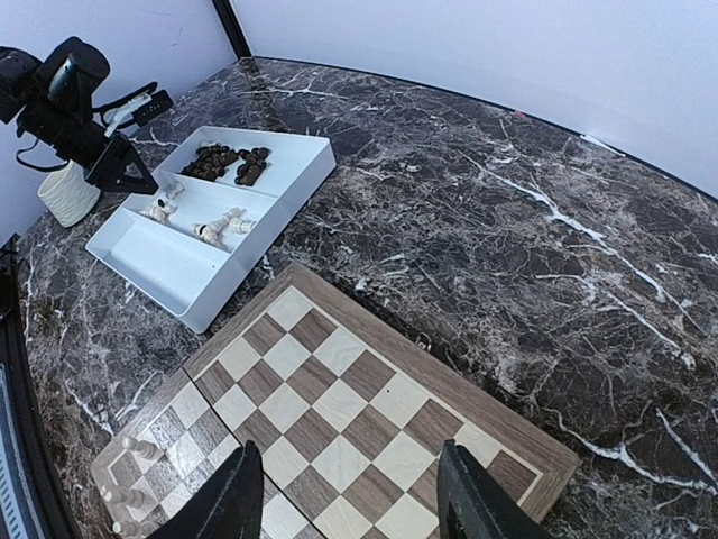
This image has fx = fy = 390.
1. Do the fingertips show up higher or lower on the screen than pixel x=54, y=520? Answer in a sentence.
The fingertips are higher in the photo.
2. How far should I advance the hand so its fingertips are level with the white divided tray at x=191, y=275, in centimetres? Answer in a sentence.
The forward offset of the white divided tray at x=191, y=275 from the gripper's fingertips along the gripper's pointing direction is 30.3 cm.
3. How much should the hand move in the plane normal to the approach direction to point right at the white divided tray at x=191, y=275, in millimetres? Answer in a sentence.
The alignment correction needed for the white divided tray at x=191, y=275 in the gripper frame is 178 mm left and 94 mm down.
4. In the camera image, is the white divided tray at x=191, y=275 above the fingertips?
Yes.
